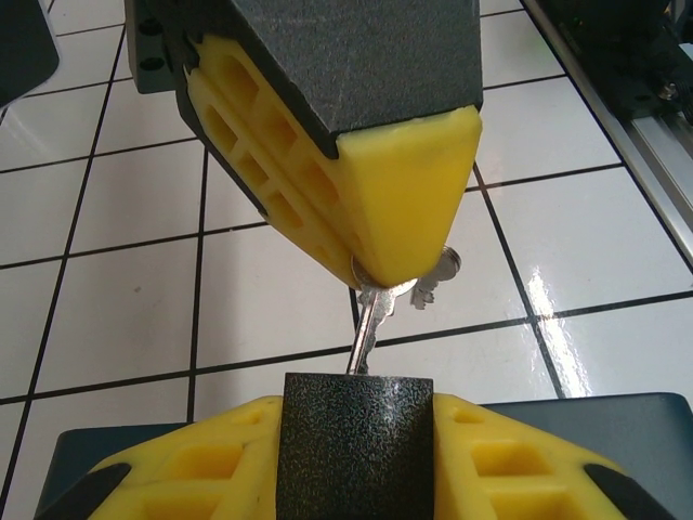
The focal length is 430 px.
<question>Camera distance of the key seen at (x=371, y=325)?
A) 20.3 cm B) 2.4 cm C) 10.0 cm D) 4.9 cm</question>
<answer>C)</answer>
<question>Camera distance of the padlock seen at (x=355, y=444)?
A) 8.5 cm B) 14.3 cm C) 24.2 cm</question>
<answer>A)</answer>
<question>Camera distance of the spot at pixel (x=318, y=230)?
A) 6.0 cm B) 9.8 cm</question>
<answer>B)</answer>
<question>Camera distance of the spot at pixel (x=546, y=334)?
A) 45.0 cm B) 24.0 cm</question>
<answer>B)</answer>
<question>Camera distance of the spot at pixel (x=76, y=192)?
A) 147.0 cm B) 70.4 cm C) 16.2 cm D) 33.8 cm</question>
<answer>D)</answer>
